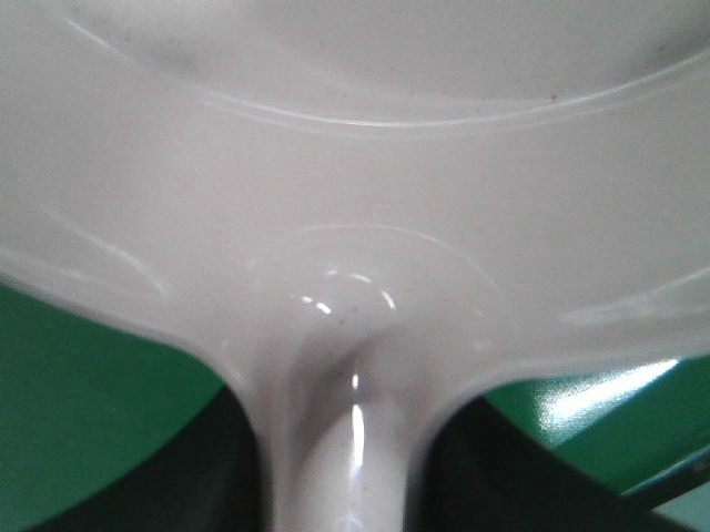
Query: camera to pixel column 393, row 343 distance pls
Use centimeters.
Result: 10.4 cm
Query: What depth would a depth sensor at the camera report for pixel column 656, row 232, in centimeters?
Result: 10.8 cm
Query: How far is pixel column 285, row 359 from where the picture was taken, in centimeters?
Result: 10.2 cm
